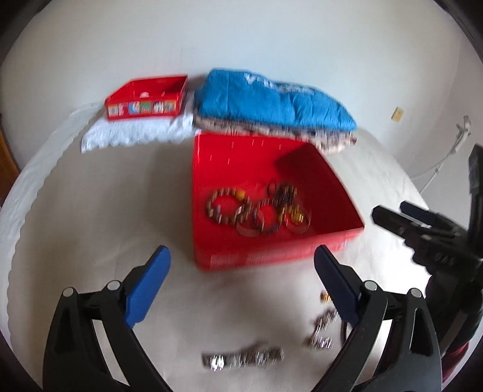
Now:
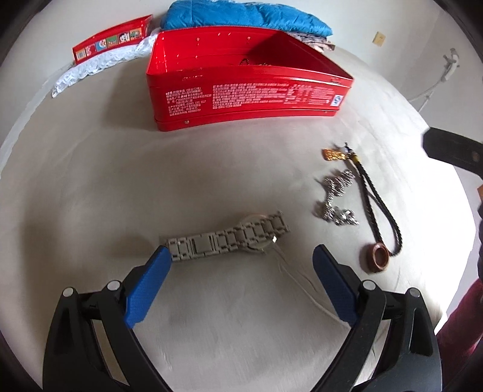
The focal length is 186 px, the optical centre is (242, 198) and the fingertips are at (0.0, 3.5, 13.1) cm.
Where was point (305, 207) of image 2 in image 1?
[297, 342]
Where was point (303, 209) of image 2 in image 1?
[295, 344]
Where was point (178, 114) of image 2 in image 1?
[214, 253]
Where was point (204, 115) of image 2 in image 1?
[236, 257]
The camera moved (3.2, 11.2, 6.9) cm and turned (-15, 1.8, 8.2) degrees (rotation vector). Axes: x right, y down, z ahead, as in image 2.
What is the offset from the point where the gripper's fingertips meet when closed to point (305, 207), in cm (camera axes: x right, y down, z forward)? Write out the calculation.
Same point in image 1: (297, 342)
Lens distortion: too large to triangulate
Depth ≈ 15.5 cm
Right of the camera ≈ 5.4 cm
Down from the camera ≈ 0.8 cm
Offset = (right, down, depth) - fingertips = (5.4, 0.8, 15.5) - (0.0, 3.5, 13.1) = (5.4, -2.7, 2.4) cm
Would closing now pinch that exact spot? no
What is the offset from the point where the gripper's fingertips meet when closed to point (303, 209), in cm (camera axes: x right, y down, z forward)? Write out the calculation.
Same point in image 1: (295, 344)
Lens distortion: too large to triangulate
Depth ≈ 15.3 cm
Right of the camera ≈ 5.2 cm
Down from the camera ≈ 0.9 cm
Offset = (right, down, depth) - fingertips = (5.2, 0.9, 15.3) - (0.0, 3.5, 13.1) = (5.2, -2.6, 2.2) cm
Would closing now pinch that exact spot? no
